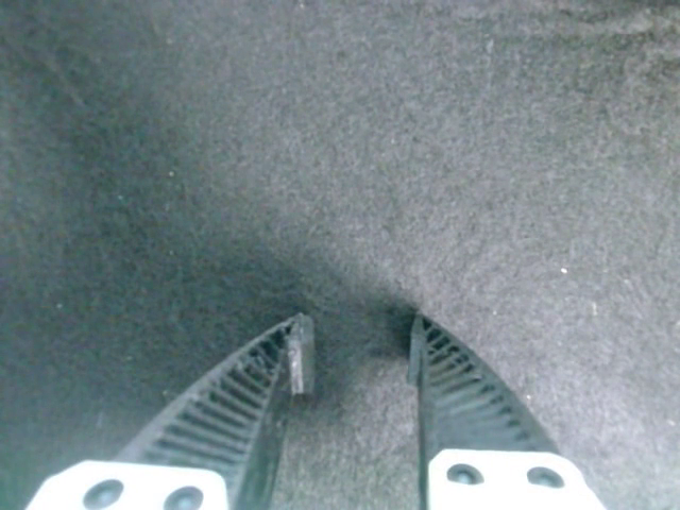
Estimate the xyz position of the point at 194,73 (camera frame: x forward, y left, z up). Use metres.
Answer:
(0.124, 0.041, 0.047)

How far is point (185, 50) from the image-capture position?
124 mm

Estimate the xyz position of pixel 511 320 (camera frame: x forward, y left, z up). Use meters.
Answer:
(0.127, -0.042, -0.017)

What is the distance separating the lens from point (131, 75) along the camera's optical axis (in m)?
0.124

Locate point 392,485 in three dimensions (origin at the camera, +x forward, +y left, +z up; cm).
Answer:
(12.8, -1.1, -6.1)

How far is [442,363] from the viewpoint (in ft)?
0.342

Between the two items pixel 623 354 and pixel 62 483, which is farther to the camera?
pixel 623 354

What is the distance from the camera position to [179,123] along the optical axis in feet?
0.409

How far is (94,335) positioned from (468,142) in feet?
0.356

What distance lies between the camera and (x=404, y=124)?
0.413ft

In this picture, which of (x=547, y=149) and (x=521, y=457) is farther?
(x=547, y=149)

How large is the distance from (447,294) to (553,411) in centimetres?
4.2

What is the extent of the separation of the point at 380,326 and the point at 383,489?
4.3 cm

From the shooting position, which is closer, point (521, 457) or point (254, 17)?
point (521, 457)

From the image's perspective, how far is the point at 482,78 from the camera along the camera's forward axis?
12.7cm

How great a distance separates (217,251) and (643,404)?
4.71 inches

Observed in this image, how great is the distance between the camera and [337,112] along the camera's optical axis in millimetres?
125

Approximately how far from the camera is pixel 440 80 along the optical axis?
126 millimetres

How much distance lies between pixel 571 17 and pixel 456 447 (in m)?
0.114

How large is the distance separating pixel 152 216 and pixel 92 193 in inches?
0.65

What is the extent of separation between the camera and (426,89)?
126 millimetres
